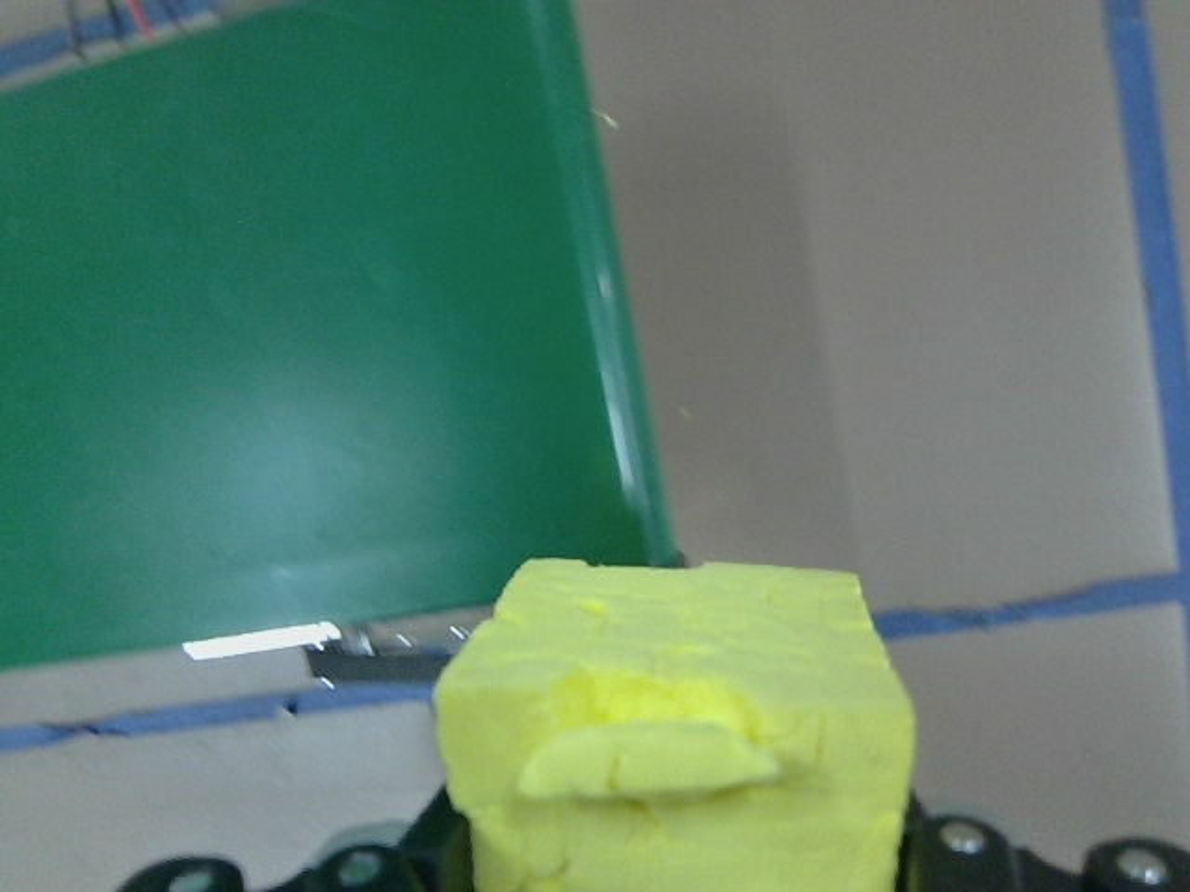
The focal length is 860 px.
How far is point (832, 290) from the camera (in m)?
0.257
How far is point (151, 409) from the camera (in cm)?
21.7
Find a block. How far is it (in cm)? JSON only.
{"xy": [655, 729], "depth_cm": 11.5}
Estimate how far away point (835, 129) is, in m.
0.249
